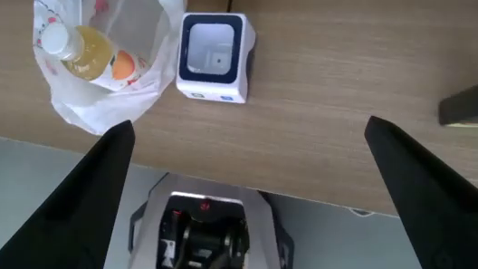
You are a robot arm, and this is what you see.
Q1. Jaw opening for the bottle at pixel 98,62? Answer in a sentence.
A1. The bottle at pixel 98,62 has a width of 61mm.

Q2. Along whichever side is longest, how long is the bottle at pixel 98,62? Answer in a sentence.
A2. The object referred to as the bottle at pixel 98,62 is roughly 123mm long.

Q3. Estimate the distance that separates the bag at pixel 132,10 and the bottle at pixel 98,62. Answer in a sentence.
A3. The bag at pixel 132,10 and the bottle at pixel 98,62 are 172mm apart.

